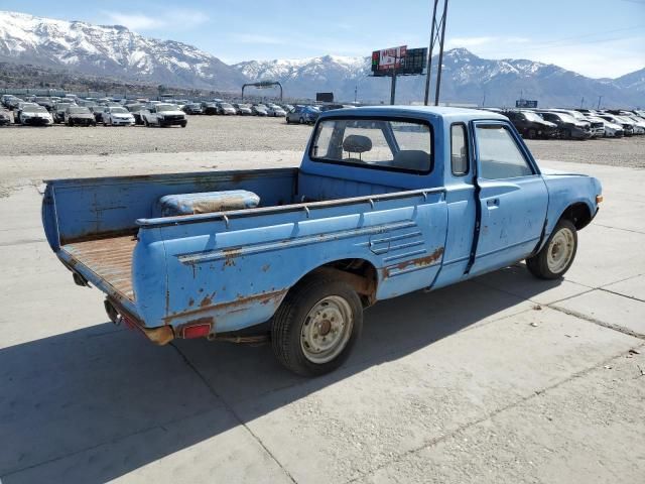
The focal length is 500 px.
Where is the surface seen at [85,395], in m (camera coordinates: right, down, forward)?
(-1.61, 1.04, 3.39)

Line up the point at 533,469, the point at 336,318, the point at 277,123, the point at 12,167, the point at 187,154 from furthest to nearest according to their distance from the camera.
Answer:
the point at 277,123
the point at 187,154
the point at 12,167
the point at 336,318
the point at 533,469

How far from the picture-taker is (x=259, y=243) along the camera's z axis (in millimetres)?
2969

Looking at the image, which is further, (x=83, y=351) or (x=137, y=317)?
(x=83, y=351)

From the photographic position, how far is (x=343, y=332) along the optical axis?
3.75 meters

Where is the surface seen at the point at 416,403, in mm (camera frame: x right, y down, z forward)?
(638, 1096, 3393)

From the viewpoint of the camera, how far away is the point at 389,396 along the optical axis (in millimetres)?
3467

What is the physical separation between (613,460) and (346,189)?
9.94ft

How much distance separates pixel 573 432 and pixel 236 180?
11.8 feet

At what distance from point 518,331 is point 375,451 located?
2238 mm

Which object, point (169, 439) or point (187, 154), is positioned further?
point (187, 154)

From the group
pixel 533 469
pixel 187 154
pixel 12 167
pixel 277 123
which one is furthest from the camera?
pixel 277 123

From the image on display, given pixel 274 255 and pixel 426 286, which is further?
pixel 426 286

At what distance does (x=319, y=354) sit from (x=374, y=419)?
0.67 metres

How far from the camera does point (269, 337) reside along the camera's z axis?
3.47m

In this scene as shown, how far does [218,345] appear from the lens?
4207 millimetres

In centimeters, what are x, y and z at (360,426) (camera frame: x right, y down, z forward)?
(24, 115, 314)

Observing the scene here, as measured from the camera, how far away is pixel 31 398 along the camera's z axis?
10.9 ft

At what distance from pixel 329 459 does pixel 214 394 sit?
1.02 meters

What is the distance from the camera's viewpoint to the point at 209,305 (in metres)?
2.87

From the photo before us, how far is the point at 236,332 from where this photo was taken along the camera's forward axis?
3.37 metres

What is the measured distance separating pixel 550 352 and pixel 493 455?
1.58 m

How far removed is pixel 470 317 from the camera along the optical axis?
15.9 ft
